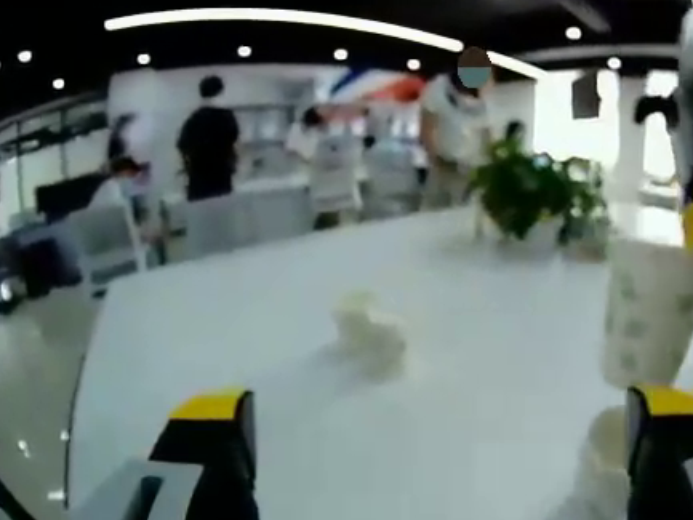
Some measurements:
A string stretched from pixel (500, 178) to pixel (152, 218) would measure 2.79m.
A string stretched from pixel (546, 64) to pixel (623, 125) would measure 1.78m.
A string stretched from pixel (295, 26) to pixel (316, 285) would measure 5.16m.
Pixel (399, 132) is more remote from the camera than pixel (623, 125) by 1.82m.
